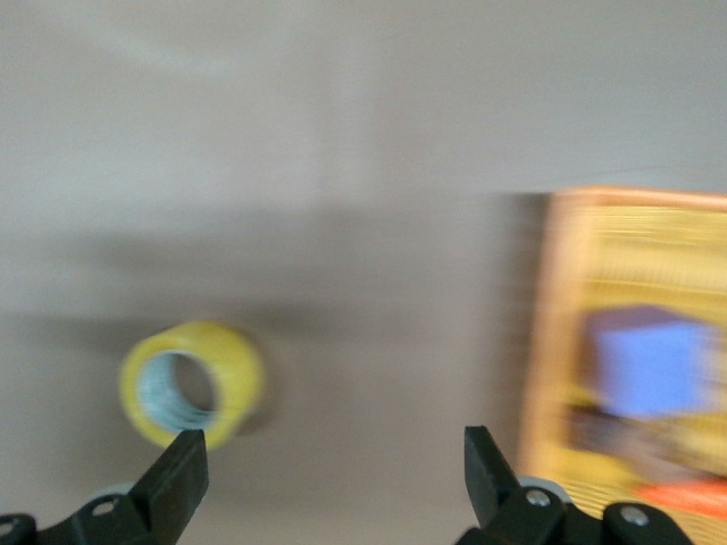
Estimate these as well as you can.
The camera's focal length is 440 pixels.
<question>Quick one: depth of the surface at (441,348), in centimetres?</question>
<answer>From where the picture was taken, the surface at (441,348) is about 37.8 centimetres away.</answer>
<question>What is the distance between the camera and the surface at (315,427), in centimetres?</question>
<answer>The surface at (315,427) sits 40.6 centimetres from the camera.</answer>
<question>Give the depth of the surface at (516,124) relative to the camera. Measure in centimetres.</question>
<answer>The surface at (516,124) lies at roughly 34.9 centimetres from the camera.</answer>
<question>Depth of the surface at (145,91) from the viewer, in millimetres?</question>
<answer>Relative to the camera, the surface at (145,91) sits at a depth of 384 millimetres.</answer>
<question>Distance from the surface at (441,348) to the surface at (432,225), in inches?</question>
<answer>The actual distance between the surface at (432,225) and the surface at (441,348) is close to 4.1 inches.</answer>
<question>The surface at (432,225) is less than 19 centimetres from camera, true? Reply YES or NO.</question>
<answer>NO</answer>
